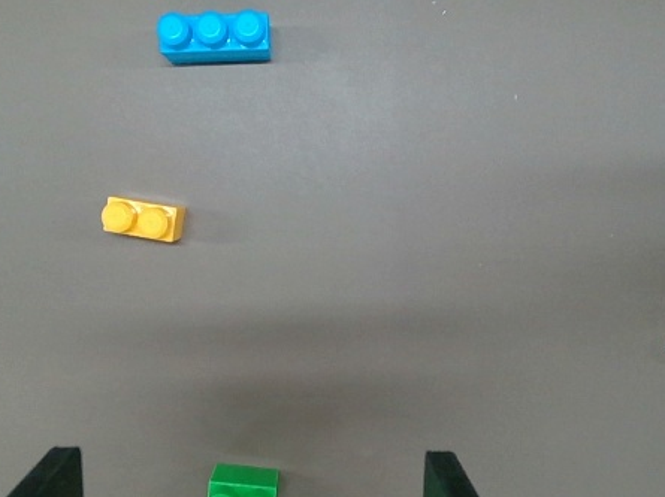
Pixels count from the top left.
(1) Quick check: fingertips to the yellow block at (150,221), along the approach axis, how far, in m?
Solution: approximately 0.34 m
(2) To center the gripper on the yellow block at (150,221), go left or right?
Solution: left
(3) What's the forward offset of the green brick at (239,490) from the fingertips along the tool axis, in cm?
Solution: approximately 35 cm
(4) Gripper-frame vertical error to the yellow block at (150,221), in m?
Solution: 0.05 m up
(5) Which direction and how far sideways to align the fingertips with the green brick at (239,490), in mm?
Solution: 39 mm to the left
